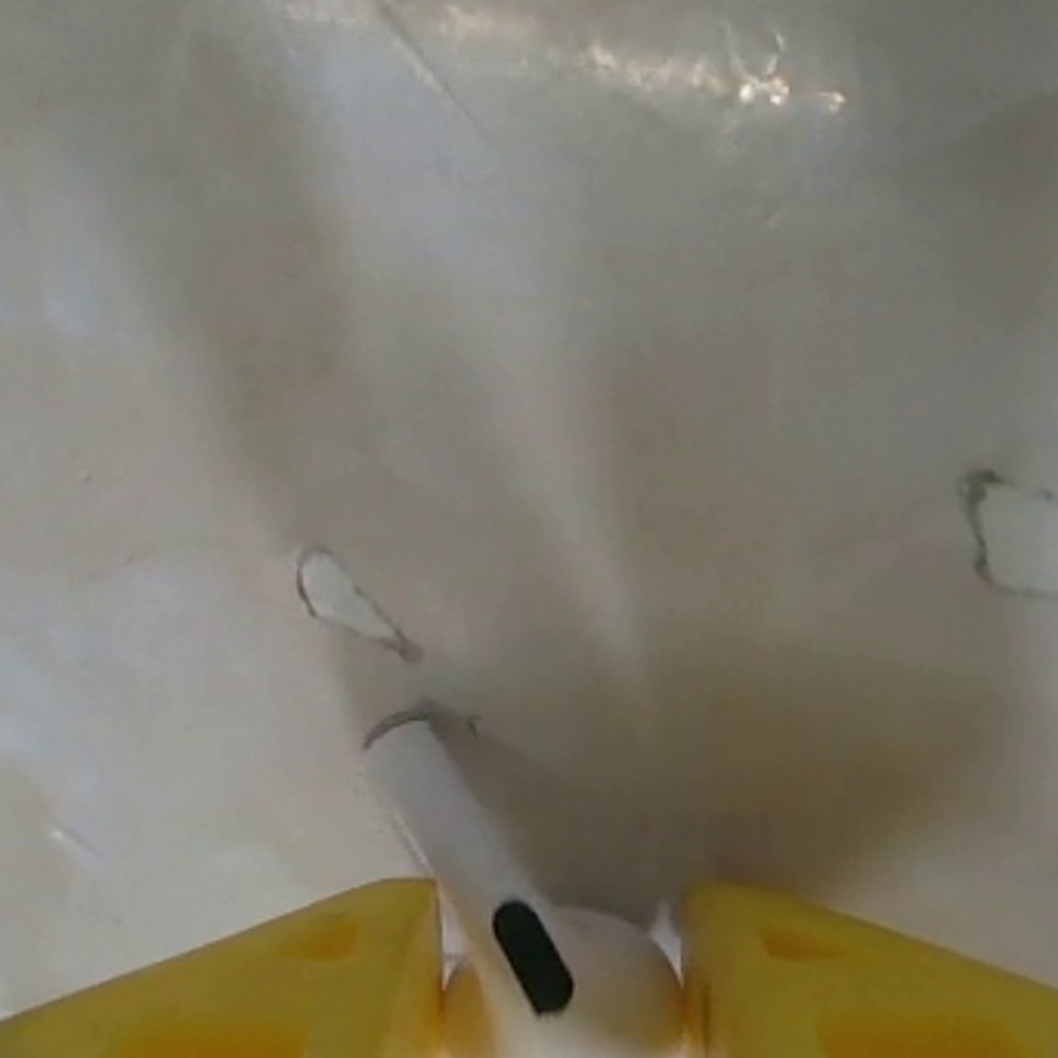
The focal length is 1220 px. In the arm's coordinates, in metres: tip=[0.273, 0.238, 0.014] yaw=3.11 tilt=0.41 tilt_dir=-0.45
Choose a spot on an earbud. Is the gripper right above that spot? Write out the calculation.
Earbud: at (570, 1025)
Spot straight below the gripper: (565, 939)
Offset right in the picture ≈ 0.003 m
Offset up in the picture ≈ -0.002 m
Picture right, in the arm's axes = (cos(yaw), sin(yaw)) = (cos(3.11), sin(3.11)) = (-1.000, 0.032)
Picture up, in the arm's axes = (-sin(yaw), cos(yaw)) = (-0.032, -1.000)
Move = offset right × picture right + offset up × picture up = 0.003 × (-1.000, 0.032) + (-0.002) × (-0.032, -1.000) = (-0.003, 0.002) m
Goal = tip + move = (0.273, 0.238) + (-0.003, 0.002) = (0.270, 0.240) m
Length of the move = √((-0.003)² + 0.002²) = 0.004 m
Lined up (within 0.02 m)? 0.004 < 0.02, so yes
